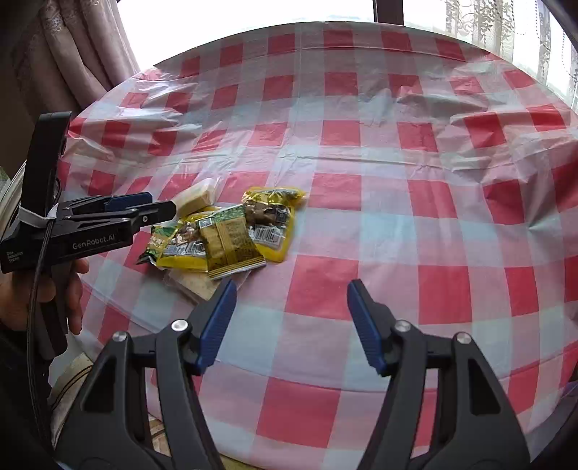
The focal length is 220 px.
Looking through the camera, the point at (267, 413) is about 124 millimetres away.
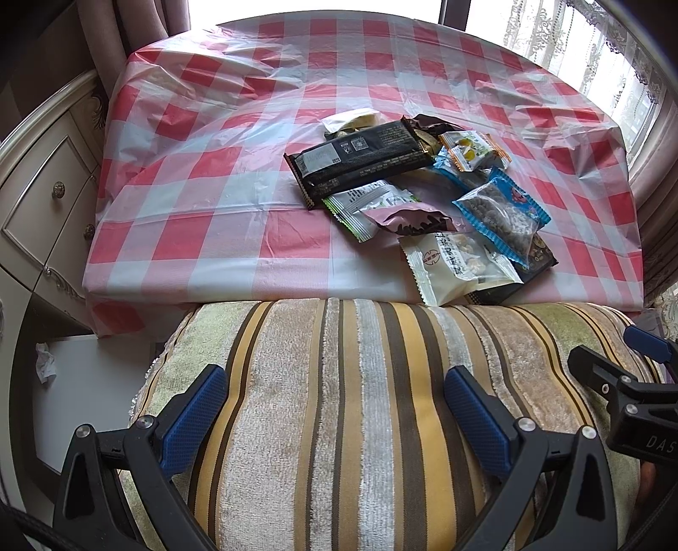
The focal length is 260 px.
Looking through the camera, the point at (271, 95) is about 349 millimetres away.
